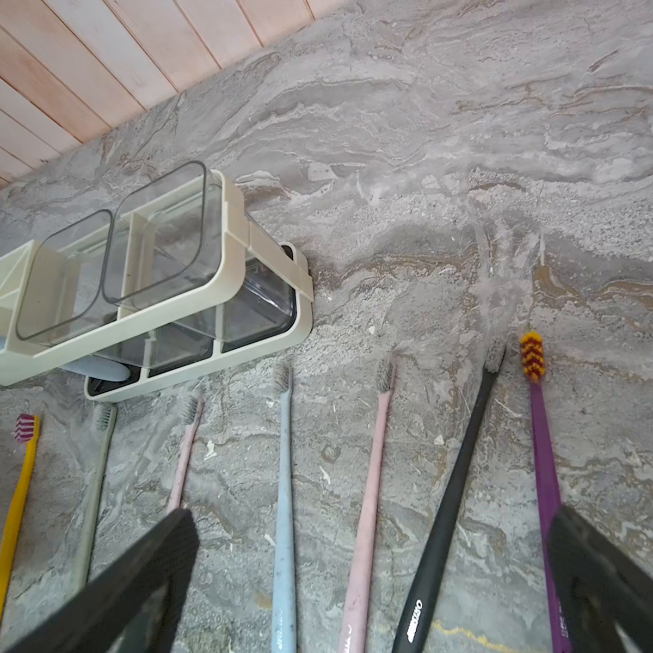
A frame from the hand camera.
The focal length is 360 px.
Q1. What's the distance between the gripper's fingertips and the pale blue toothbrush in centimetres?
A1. About 17.9 centimetres.

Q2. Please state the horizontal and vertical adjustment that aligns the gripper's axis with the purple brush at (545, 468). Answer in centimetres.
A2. Right: 9.3 centimetres, down: 6.9 centimetres.

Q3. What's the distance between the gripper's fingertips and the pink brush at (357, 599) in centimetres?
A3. About 15.3 centimetres.

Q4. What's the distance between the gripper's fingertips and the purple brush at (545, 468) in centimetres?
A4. About 14.4 centimetres.

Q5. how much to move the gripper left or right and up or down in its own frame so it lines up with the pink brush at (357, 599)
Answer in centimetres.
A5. Left: 1.1 centimetres, down: 14.1 centimetres.

